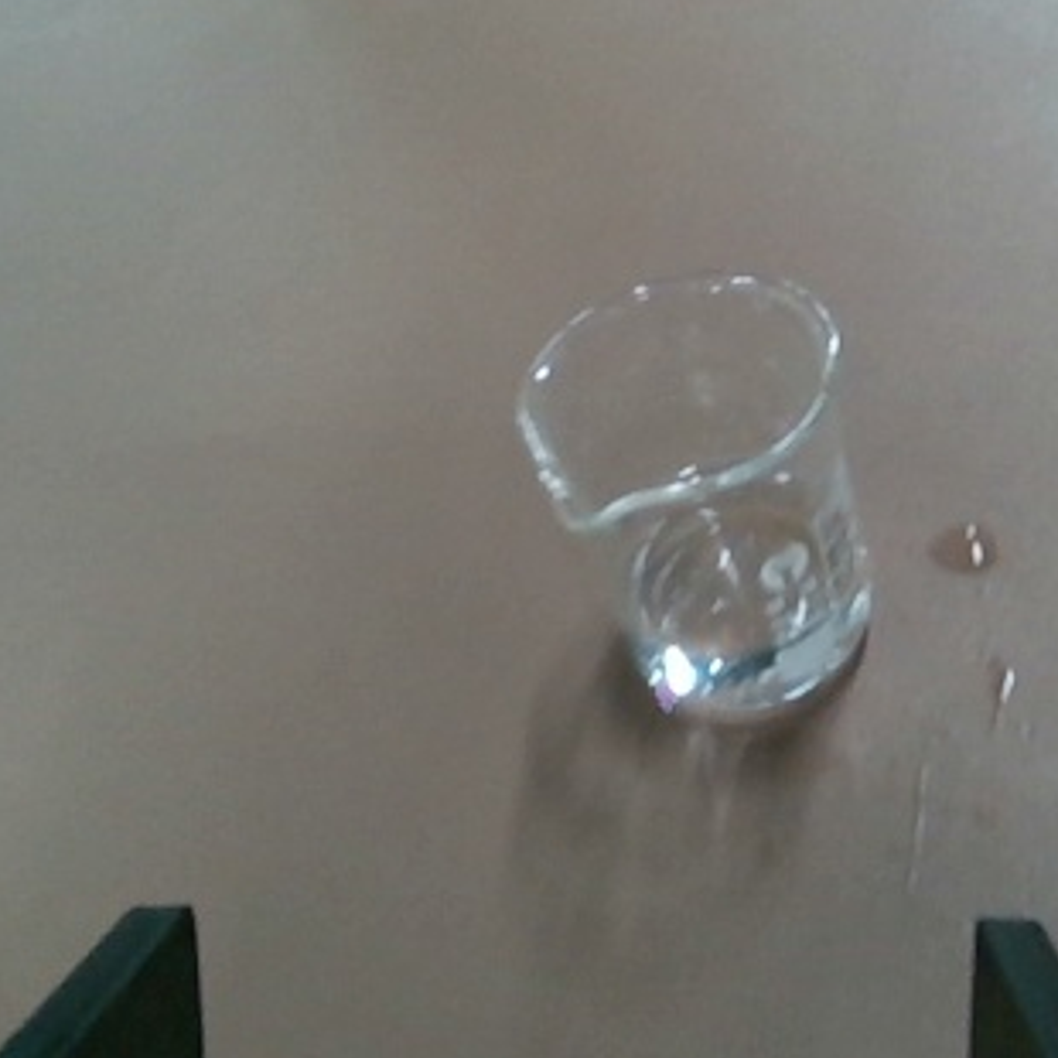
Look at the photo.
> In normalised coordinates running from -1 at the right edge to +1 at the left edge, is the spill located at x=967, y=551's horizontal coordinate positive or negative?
Negative.
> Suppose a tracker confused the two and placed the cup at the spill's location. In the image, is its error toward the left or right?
Right.
